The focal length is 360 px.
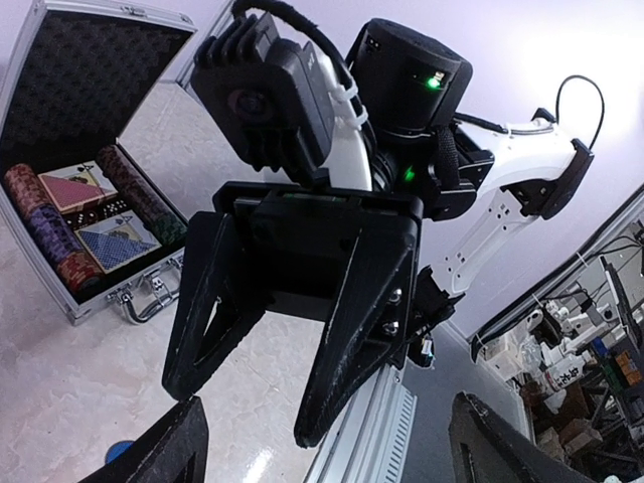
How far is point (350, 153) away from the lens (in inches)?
5.81

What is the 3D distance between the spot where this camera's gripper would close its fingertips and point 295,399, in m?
0.337

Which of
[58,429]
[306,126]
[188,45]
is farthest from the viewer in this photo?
[188,45]

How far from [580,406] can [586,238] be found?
274.7 centimetres

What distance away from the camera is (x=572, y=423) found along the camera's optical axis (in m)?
2.265

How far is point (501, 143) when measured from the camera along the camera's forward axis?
0.923ft

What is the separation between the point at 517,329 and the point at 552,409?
2.478 feet

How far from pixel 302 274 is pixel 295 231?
0.026 metres

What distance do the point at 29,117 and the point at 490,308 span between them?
0.942m

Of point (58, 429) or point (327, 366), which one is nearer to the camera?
point (327, 366)

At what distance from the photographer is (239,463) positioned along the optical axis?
0.973 feet

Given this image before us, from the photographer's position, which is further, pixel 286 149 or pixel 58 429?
pixel 58 429

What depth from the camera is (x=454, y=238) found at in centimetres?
78.6

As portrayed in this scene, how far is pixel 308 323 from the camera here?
51.4 cm

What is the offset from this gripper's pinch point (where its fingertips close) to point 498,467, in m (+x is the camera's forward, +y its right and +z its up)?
(-0.032, 0.038, 0.000)

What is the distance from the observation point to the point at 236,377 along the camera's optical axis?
0.370 m

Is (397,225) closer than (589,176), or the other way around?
(397,225)

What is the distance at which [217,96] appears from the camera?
102 mm

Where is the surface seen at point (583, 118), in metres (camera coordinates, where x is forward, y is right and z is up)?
(0.586, 0.555, 0.265)

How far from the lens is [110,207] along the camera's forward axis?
0.378m

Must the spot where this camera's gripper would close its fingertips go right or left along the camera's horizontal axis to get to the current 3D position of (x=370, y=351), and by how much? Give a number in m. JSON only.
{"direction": "right", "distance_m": 0.019}

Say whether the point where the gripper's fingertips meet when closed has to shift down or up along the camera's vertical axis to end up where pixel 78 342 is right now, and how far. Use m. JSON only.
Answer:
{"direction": "down", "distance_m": 0.044}

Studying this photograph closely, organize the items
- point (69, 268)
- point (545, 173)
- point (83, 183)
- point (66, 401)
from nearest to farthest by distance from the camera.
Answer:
1. point (66, 401)
2. point (69, 268)
3. point (545, 173)
4. point (83, 183)

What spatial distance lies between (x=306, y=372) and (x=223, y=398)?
0.131 meters

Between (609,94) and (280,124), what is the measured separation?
81.2 centimetres

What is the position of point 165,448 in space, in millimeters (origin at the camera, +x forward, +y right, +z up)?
(67, -36, -48)

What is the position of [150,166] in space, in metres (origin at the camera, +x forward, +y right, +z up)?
(0.516, -0.277, 0.121)
